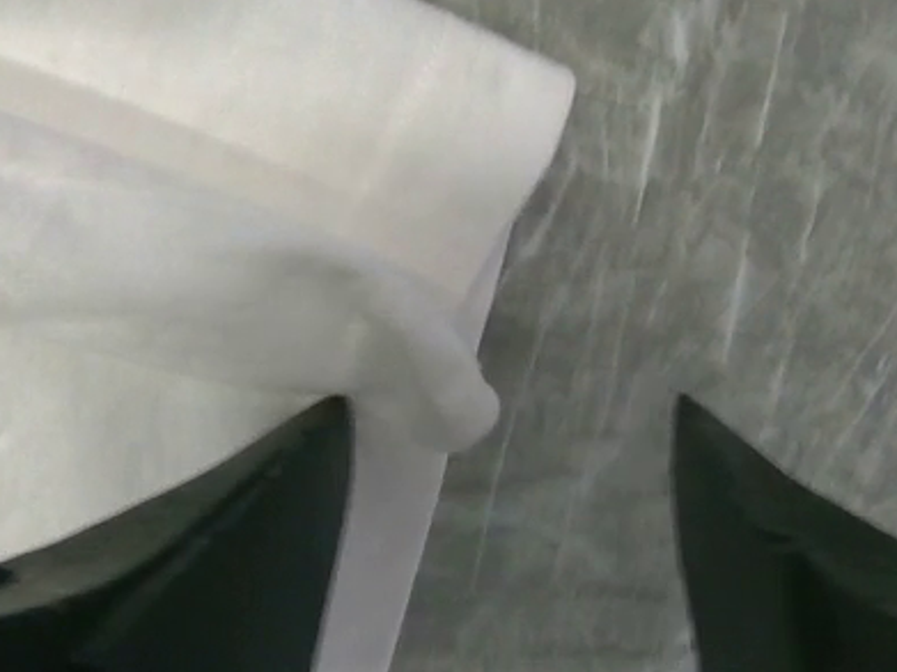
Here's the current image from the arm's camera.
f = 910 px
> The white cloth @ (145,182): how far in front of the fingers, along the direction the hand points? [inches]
about 0.8 inches
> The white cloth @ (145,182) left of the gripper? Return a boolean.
true
